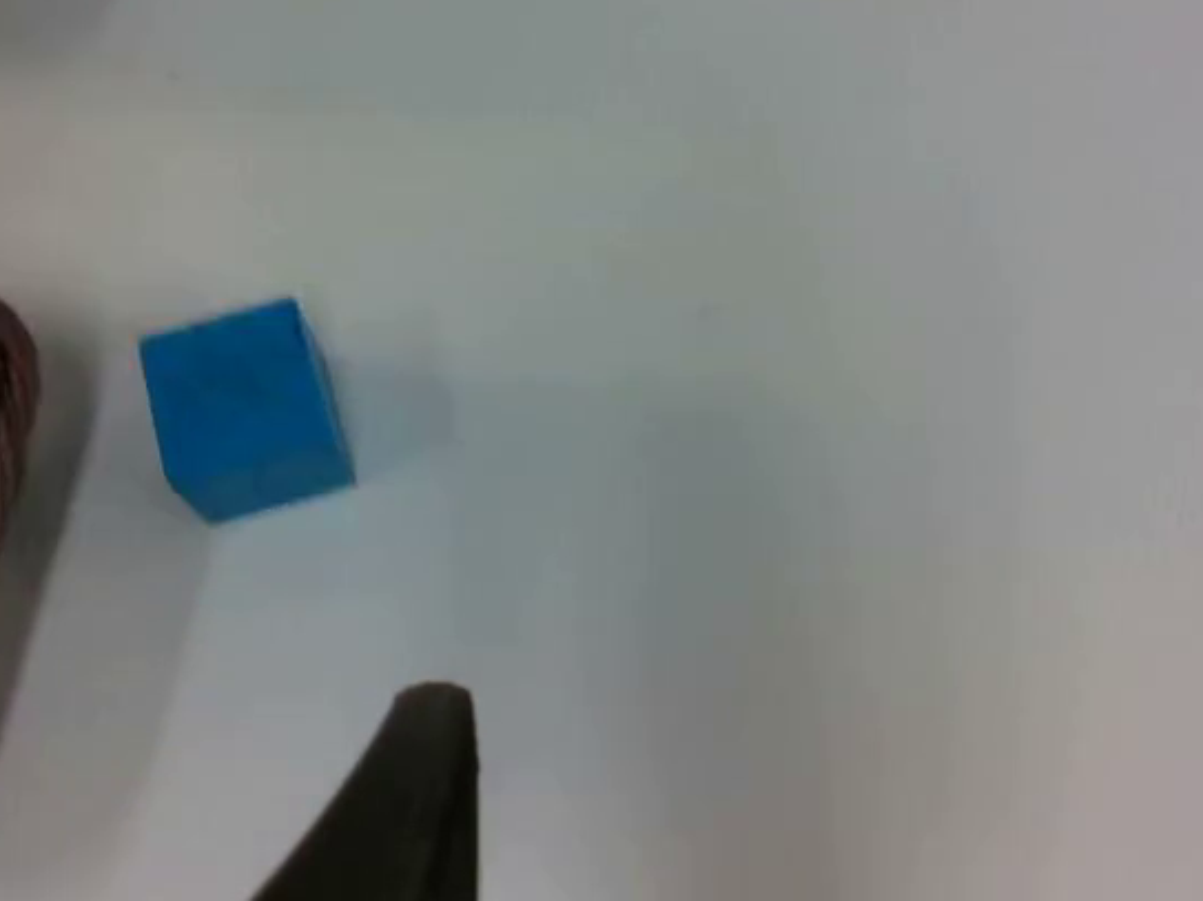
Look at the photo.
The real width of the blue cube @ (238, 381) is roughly 5.1 cm.
